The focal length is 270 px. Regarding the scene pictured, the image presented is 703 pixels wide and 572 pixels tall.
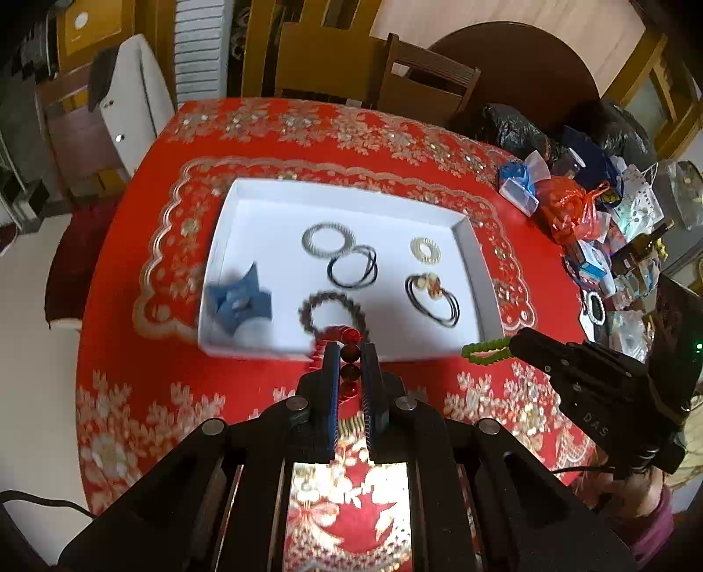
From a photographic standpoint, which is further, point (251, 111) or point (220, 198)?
point (251, 111)

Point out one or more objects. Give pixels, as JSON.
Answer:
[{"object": "green bead bracelet", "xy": [486, 351]}]

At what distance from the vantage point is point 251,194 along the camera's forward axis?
1.038ft

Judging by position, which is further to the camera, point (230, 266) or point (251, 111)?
point (251, 111)

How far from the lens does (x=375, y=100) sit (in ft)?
2.587

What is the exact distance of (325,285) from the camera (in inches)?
11.59

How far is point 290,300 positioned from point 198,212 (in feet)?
0.565

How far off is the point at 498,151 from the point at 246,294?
0.822m

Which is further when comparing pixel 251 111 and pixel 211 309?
pixel 251 111

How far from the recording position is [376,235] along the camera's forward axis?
34.9 centimetres

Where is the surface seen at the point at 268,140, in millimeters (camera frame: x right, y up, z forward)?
(-134, 249, 395)

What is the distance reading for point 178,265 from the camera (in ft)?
0.855

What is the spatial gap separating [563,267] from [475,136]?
0.602 meters

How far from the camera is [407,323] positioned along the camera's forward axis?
11.86 inches

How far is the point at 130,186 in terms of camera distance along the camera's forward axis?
28.6cm

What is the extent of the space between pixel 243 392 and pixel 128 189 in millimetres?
339

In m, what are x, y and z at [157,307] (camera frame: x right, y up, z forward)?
(-0.201, -0.020, 0.234)

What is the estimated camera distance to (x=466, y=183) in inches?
19.28
